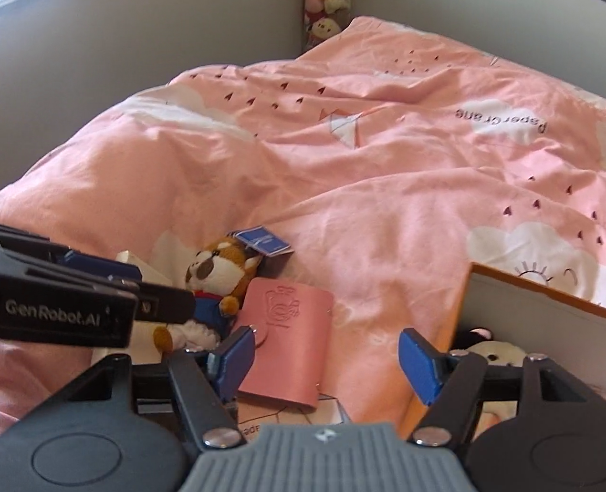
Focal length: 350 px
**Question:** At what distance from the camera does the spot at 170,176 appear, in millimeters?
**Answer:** 342 mm

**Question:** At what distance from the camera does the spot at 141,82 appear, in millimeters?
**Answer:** 1237 mm

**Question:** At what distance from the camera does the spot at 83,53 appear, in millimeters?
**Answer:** 969 mm

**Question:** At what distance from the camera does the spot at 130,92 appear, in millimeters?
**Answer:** 1218 mm

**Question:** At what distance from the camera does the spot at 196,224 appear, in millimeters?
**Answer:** 355 mm

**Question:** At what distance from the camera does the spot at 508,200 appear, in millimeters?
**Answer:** 376 mm

